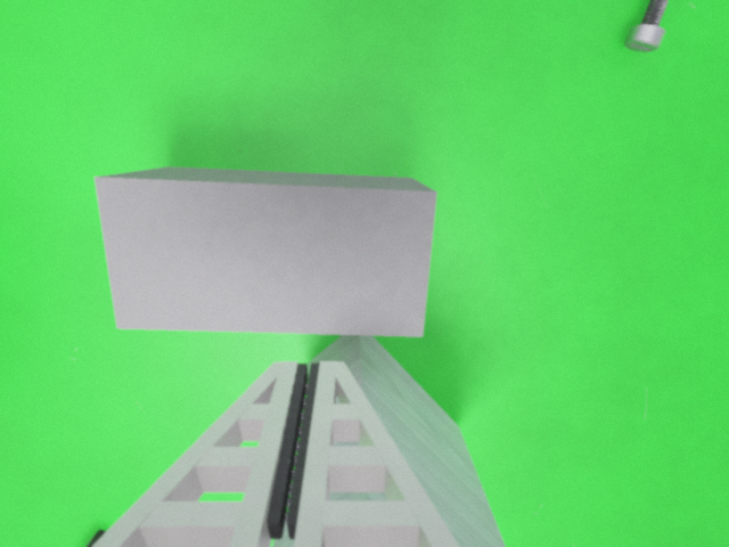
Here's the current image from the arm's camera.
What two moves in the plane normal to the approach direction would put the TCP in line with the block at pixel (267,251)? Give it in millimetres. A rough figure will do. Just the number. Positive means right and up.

[-18, +2]

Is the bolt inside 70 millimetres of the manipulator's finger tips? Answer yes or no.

No.

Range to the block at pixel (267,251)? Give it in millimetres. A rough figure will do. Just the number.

121

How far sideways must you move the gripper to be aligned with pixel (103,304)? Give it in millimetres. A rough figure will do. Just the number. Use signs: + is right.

-101

